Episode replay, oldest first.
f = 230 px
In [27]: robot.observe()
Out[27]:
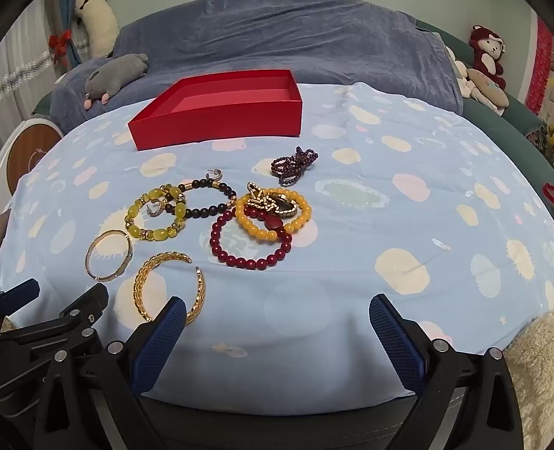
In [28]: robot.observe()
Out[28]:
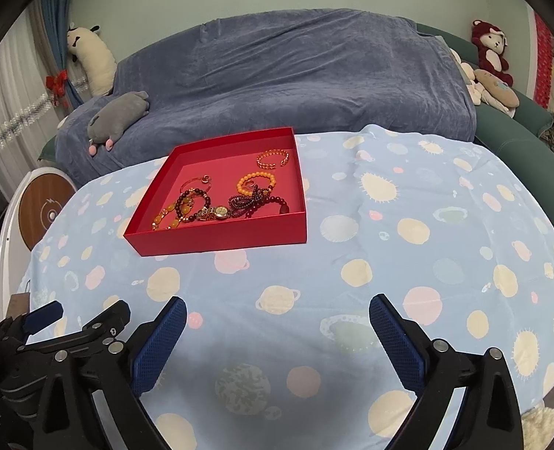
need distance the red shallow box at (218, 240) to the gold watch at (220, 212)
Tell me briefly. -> Straight line: 6.4cm.
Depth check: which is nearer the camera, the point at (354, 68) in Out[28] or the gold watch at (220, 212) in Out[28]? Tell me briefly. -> The gold watch at (220, 212) in Out[28] is nearer.
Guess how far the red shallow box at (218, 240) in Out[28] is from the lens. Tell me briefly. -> It's 26.6cm away.
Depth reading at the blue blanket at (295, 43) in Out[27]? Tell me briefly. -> Somewhere near 95.5cm.
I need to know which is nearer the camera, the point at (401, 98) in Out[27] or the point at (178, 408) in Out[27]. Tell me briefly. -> The point at (178, 408) in Out[27] is the nearer one.
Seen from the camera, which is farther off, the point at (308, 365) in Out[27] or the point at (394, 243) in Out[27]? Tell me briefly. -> Looks like the point at (394, 243) in Out[27].
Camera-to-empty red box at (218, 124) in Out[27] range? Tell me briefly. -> 26.9cm.
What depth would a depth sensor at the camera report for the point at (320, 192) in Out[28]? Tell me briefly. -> It's about 33.4cm away.
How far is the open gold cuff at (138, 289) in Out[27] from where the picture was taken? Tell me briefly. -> I'd estimate 14.7cm.
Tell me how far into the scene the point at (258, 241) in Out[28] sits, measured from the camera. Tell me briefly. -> Approximately 26.9cm.
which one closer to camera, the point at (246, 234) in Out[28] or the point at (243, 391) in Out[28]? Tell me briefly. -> The point at (243, 391) in Out[28], it seems.
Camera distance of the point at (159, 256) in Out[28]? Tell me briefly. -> Its depth is about 28.9cm.
